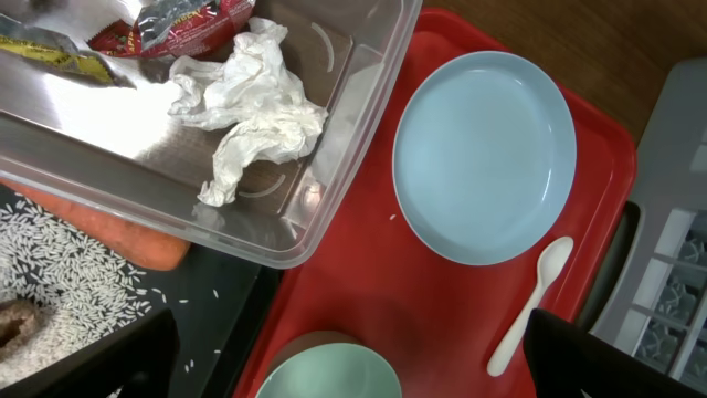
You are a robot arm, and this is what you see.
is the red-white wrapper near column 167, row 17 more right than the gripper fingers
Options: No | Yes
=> No
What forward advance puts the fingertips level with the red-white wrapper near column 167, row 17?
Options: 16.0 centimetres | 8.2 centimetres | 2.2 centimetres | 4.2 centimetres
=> 16.0 centimetres
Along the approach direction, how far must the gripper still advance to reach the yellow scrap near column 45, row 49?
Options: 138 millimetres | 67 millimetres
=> 138 millimetres
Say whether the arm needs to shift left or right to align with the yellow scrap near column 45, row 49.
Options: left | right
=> left
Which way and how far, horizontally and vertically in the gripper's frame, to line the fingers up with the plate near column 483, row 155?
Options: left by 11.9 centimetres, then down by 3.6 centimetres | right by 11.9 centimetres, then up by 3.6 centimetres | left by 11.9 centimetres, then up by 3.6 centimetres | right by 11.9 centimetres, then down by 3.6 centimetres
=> right by 11.9 centimetres, then down by 3.6 centimetres
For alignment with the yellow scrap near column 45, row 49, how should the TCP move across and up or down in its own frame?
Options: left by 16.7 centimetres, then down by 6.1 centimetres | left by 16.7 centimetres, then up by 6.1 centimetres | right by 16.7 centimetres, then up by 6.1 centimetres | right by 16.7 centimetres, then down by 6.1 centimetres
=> left by 16.7 centimetres, then up by 6.1 centimetres
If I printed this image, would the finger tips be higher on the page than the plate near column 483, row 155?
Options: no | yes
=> no
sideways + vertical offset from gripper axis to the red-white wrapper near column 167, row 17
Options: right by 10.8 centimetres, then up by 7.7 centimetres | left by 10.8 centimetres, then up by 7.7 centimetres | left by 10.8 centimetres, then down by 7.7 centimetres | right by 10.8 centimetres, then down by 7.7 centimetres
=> left by 10.8 centimetres, then up by 7.7 centimetres
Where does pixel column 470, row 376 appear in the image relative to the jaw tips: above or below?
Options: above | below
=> below
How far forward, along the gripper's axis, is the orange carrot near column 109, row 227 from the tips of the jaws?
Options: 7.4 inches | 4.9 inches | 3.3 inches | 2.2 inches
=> 4.9 inches
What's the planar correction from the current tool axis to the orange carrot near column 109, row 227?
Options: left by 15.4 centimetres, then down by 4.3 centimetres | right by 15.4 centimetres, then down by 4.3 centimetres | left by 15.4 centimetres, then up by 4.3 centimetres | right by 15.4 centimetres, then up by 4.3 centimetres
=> left by 15.4 centimetres, then down by 4.3 centimetres
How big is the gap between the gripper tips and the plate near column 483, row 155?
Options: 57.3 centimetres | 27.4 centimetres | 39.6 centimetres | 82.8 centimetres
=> 27.4 centimetres
